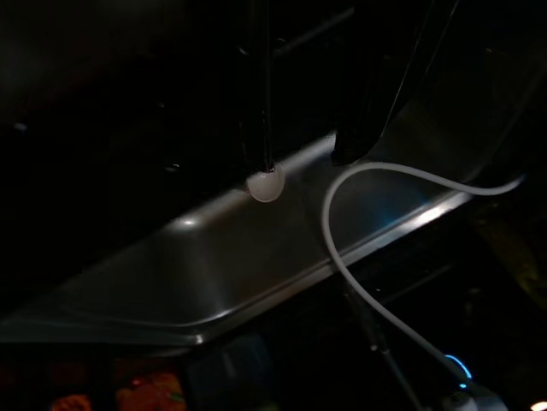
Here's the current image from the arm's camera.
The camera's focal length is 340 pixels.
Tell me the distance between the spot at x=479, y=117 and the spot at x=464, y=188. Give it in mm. About 110 millimetres
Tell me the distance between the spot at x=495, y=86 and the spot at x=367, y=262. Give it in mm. About 312 millimetres
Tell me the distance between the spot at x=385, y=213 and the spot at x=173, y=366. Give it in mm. About 418 millimetres
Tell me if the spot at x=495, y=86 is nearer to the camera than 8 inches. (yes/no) No
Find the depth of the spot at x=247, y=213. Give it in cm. About 61 centimetres
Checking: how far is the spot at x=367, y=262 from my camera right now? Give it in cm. About 58 centimetres
